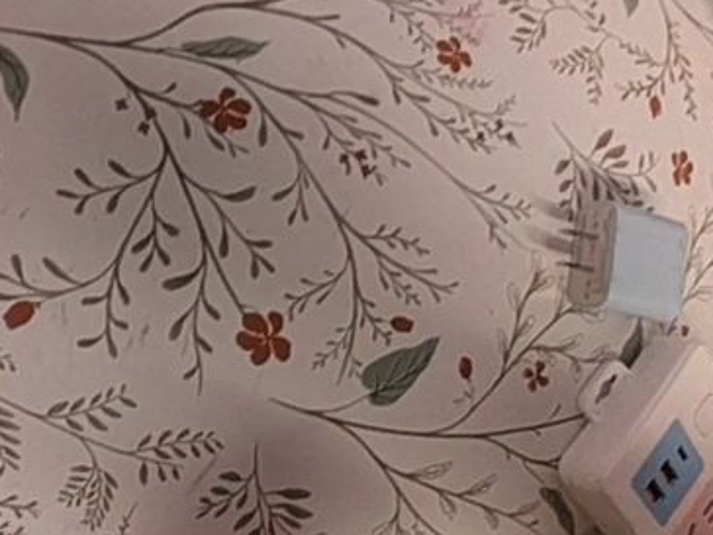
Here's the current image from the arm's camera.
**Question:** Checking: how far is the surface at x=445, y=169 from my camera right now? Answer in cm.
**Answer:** I'd estimate 24.1 centimetres.

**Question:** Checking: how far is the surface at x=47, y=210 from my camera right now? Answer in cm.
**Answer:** I'd estimate 19.3 centimetres.

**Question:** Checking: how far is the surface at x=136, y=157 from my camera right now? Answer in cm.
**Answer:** I'd estimate 20.3 centimetres.

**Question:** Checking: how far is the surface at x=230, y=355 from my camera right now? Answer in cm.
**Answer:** I'd estimate 21.3 centimetres.

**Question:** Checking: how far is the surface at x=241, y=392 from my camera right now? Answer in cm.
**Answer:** I'd estimate 21.4 centimetres.

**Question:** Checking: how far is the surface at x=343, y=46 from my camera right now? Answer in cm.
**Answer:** I'd estimate 22.9 centimetres.

